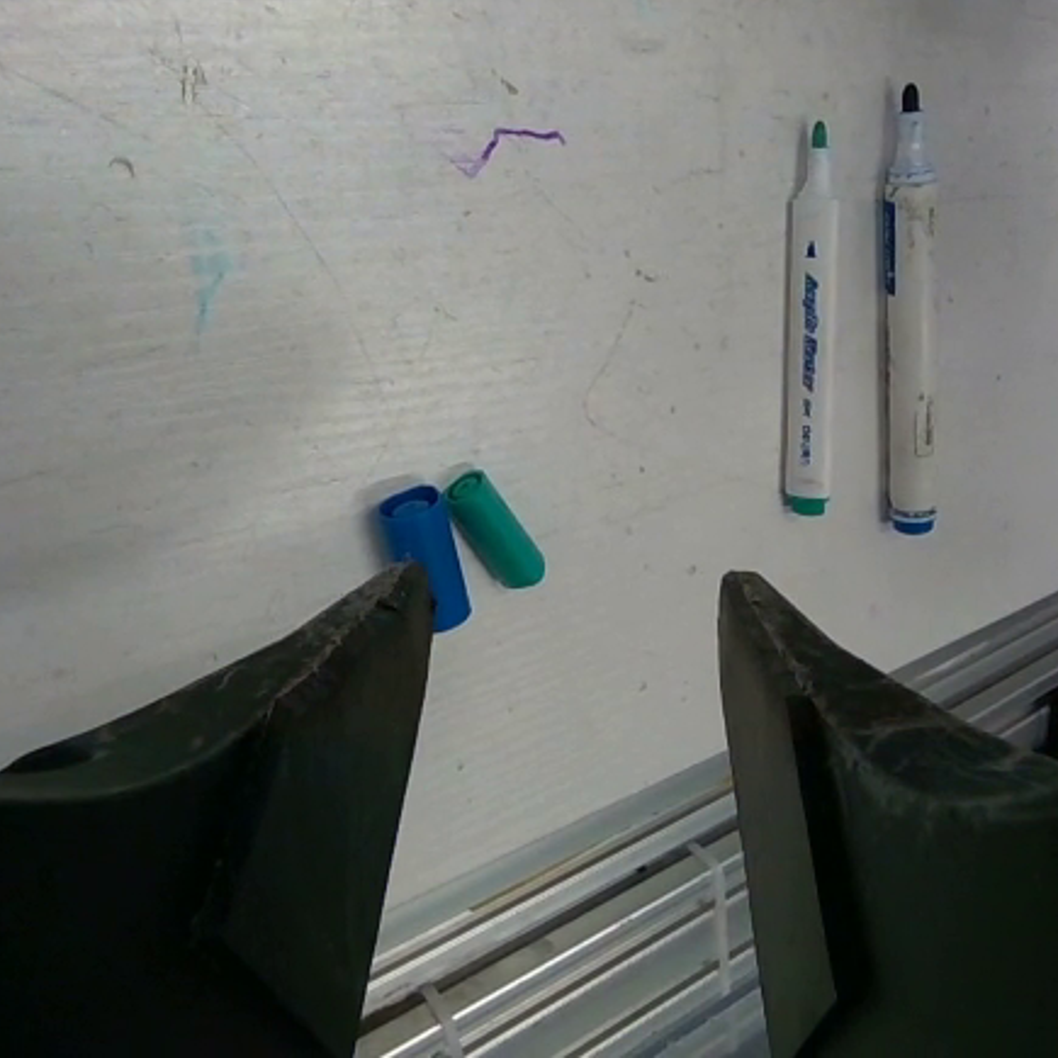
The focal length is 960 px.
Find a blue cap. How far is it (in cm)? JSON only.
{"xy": [414, 516], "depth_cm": 21.0}
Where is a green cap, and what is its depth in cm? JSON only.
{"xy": [480, 509], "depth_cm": 22.2}
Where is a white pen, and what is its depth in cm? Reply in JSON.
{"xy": [910, 176], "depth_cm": 27.0}
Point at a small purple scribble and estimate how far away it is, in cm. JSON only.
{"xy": [538, 134], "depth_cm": 21.5}
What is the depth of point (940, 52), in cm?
27.8
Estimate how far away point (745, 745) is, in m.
0.115
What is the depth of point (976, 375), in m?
0.329
